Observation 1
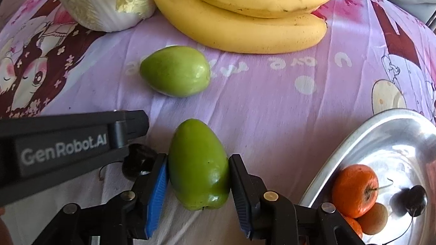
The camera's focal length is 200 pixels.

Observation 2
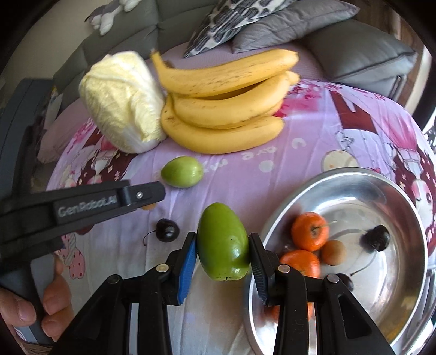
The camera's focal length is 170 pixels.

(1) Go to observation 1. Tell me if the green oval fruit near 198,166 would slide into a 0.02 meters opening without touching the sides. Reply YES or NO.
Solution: NO
